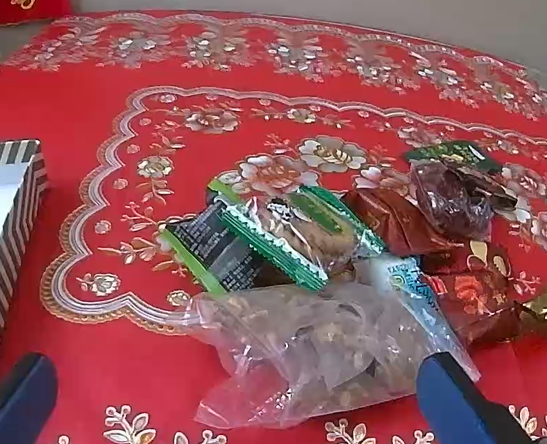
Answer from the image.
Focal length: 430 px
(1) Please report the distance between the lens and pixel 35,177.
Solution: 9.7 inches.
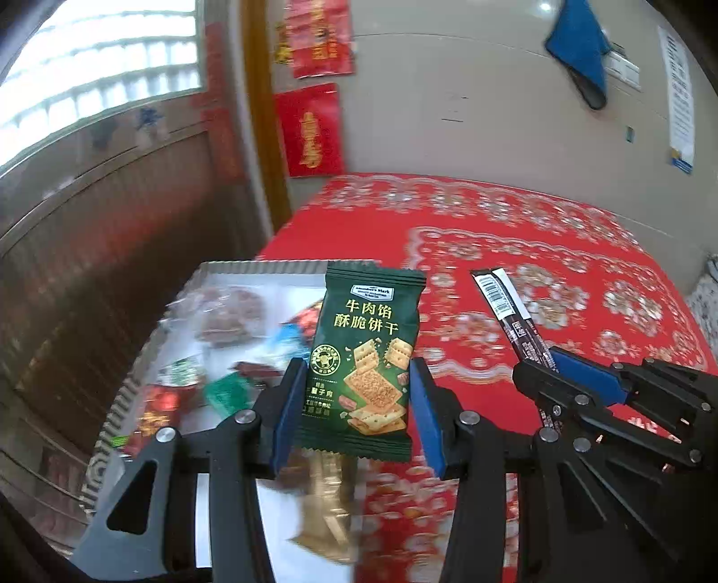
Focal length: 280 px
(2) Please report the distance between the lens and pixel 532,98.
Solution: 17.4 inches.
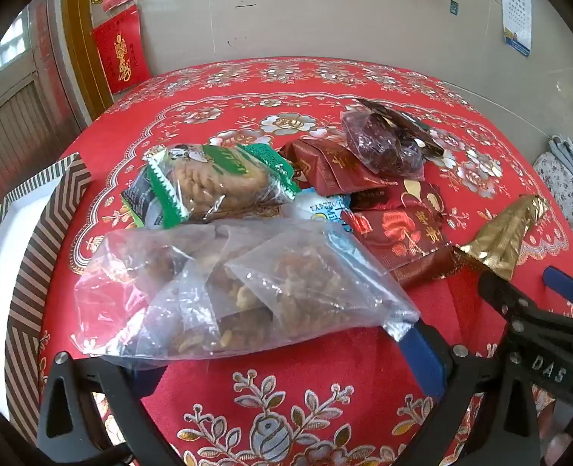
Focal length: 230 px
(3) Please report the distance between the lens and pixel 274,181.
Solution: 4.8 inches.
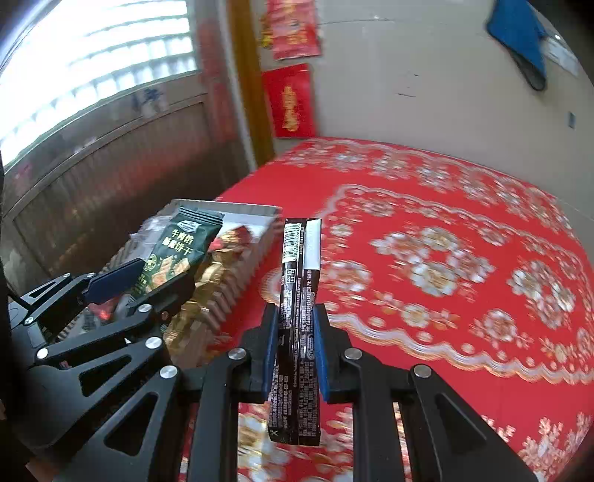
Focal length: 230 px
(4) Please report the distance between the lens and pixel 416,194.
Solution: 14.2 inches.
